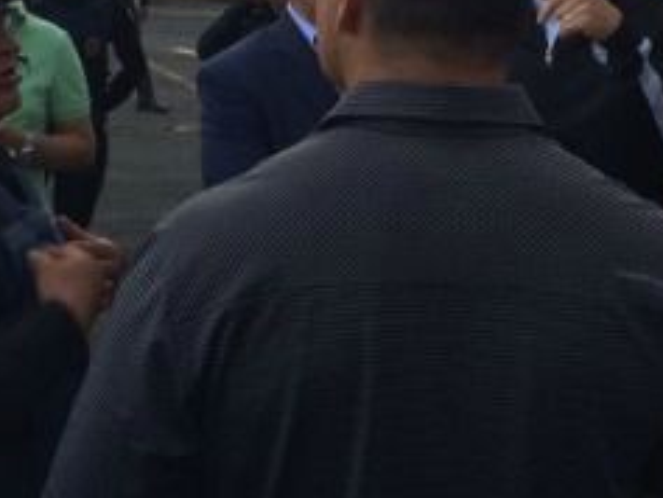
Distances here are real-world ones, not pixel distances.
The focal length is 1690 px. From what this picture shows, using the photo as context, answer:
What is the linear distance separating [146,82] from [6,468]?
1087 centimetres

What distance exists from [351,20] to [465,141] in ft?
0.67

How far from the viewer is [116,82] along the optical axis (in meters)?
8.04

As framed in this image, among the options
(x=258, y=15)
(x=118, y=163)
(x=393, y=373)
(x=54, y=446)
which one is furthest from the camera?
(x=118, y=163)

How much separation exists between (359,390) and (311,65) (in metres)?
1.86

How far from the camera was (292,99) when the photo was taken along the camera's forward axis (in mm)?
3569

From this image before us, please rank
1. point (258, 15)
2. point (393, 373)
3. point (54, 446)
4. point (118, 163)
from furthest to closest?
point (118, 163), point (258, 15), point (54, 446), point (393, 373)

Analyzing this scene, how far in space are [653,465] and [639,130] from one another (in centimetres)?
188

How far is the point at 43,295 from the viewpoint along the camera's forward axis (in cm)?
252

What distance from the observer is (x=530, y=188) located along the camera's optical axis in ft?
6.11

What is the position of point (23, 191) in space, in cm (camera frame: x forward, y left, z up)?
(287, 51, 9)

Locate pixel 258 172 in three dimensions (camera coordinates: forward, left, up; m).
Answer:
(1.88, 0.08, 0.08)

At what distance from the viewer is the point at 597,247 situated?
1852mm

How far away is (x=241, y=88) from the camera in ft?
11.8

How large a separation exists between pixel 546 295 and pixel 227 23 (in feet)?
16.0

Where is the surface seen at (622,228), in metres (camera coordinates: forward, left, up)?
(1.88, -0.33, 0.02)

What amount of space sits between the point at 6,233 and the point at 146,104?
11.2 m

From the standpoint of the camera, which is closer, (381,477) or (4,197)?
(381,477)

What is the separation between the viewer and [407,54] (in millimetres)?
1922

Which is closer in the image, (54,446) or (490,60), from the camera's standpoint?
(490,60)

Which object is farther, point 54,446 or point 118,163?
point 118,163

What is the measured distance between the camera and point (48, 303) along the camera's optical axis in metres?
2.51

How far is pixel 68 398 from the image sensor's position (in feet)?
8.46
